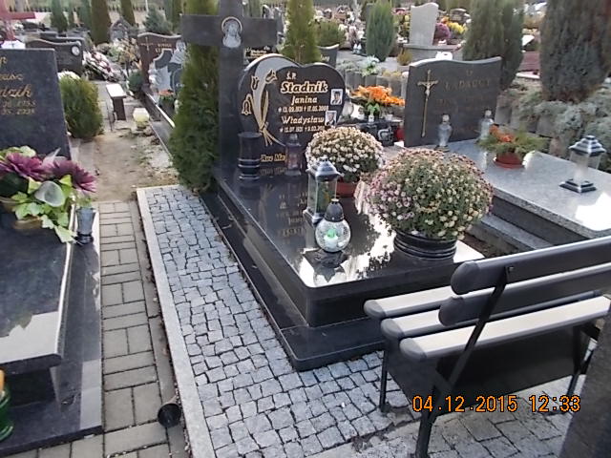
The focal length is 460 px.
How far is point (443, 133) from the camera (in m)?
4.10
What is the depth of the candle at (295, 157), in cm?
357.1
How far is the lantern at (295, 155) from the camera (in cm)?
357.1
